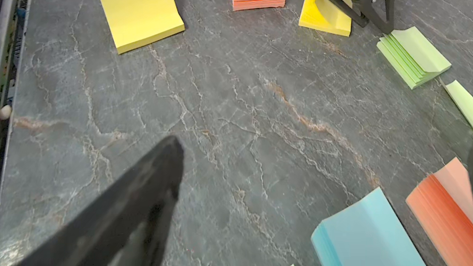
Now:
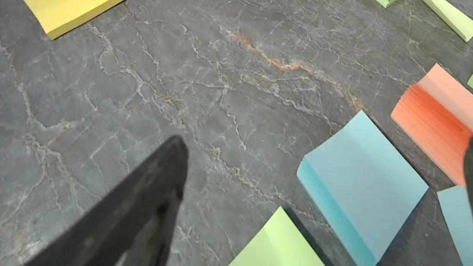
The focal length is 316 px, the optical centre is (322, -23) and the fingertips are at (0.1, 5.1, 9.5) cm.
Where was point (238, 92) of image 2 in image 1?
[267, 140]
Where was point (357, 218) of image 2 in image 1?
out of view
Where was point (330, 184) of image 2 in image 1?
[342, 256]
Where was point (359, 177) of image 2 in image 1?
[370, 255]
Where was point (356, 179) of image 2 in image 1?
[367, 256]
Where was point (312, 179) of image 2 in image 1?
[326, 247]
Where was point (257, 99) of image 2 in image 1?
[283, 152]
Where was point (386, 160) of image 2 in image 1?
[397, 245]
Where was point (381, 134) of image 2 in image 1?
[395, 217]
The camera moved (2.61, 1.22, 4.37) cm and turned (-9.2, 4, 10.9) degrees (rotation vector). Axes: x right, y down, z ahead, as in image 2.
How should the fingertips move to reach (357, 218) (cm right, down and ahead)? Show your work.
Same point in image 1: out of view, so can't triangulate
Depth ≈ 22.5 cm
Right of the camera ≈ 2.5 cm
Down from the camera ≈ 16.1 cm
From the fingertips = (right, down, depth) − fingertips = (2.5, 16.1, 22.5) − (0.1, 5.1, 9.5) = (2.4, 11.0, 13.0) cm
Would closing now pinch that exact spot? no
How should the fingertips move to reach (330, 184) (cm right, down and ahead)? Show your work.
Same point in image 1: (342, 256)
Lens distortion: small, but non-square pixels can throw off triangulation
Depth ≈ 23.7 cm
Right of the camera ≈ 0.6 cm
Down from the camera ≈ 14.5 cm
From the fingertips = (right, down, depth) − fingertips = (0.6, 14.5, 23.7) − (0.1, 5.1, 9.5) = (0.5, 9.4, 14.2) cm
Would closing now pinch that exact spot? no
